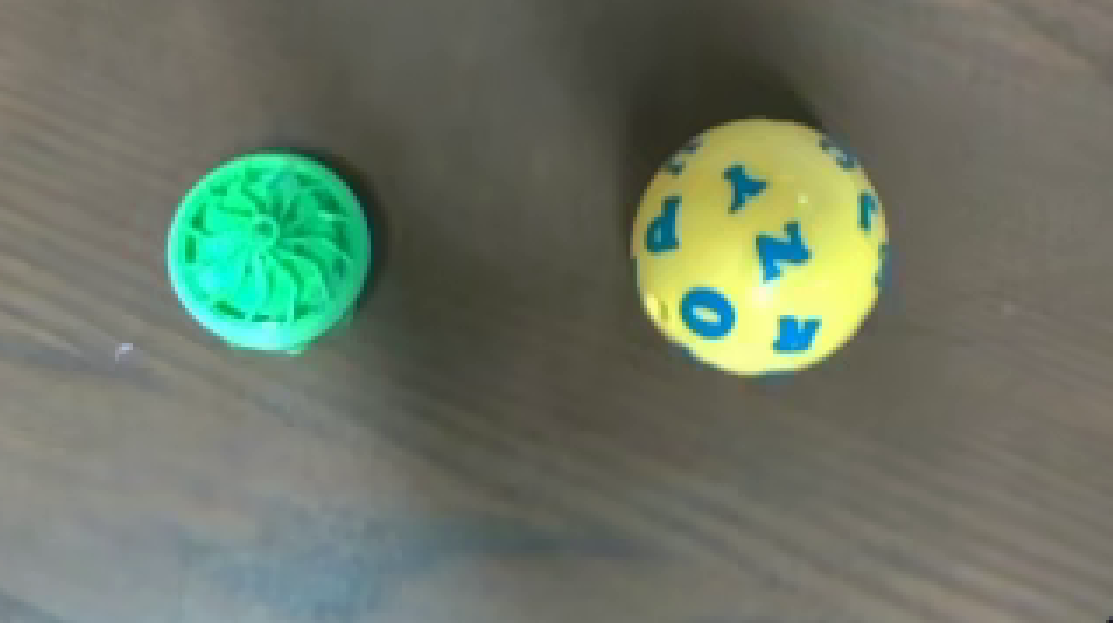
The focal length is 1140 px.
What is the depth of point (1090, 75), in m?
0.356
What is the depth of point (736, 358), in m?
0.284
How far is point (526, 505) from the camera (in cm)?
31.0
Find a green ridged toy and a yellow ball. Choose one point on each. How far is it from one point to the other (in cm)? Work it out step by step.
Green ridged toy: pixel (271, 243), depth ≈ 29.0 cm
Yellow ball: pixel (761, 232), depth ≈ 26.6 cm
Difference across the image ≈ 12.0 cm
Depth difference = 29.0 - 26.6 = 2.4 cm
Distance = √(difference across the image² + depth difference²) = √(12.0² + 2.4²) = 12.2 cm
